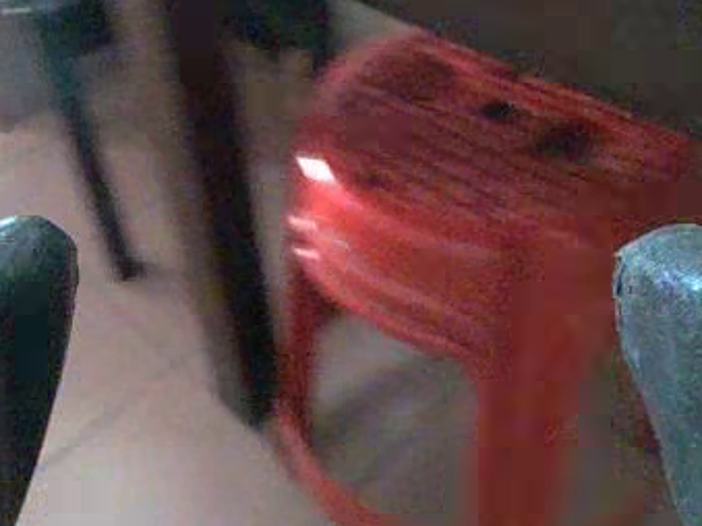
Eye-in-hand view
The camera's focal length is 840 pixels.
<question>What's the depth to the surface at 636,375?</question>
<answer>Roughly 102 mm</answer>
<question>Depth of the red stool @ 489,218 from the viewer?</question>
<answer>Roughly 527 mm</answer>
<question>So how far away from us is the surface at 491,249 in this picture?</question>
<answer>Roughly 518 mm</answer>
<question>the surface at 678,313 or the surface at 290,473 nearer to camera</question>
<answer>The surface at 678,313</answer>
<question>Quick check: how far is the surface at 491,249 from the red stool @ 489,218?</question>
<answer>Roughly 22 mm</answer>
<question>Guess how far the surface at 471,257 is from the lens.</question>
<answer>Roughly 523 mm</answer>
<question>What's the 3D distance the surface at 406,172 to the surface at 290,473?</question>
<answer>Roughly 455 mm</answer>
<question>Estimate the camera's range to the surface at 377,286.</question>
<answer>Roughly 565 mm</answer>
